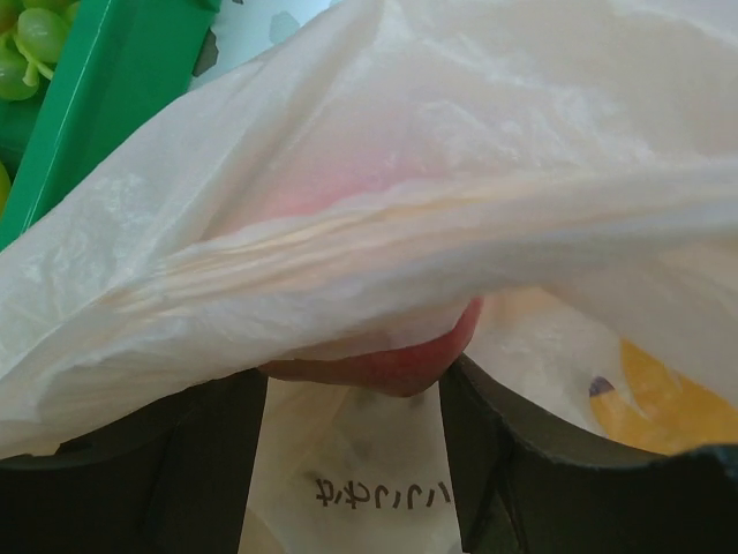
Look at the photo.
* **farther target (point (197, 465), the peach-pink fruit @ (391, 365)):** The peach-pink fruit @ (391, 365)
* **deeper object, point (183, 454) vs point (93, 529):** Point (183, 454)
* **point (102, 37) camera depth:** 13.5 cm
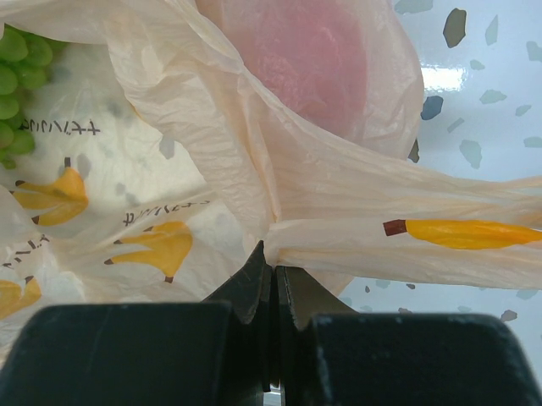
* **farther target (the pink fruit @ (313, 51), point (71, 122)):** Point (71, 122)
* **deeper object, point (46, 128) vs point (63, 348):** Point (46, 128)
* **point (525, 251) camera depth:** 12.0 cm
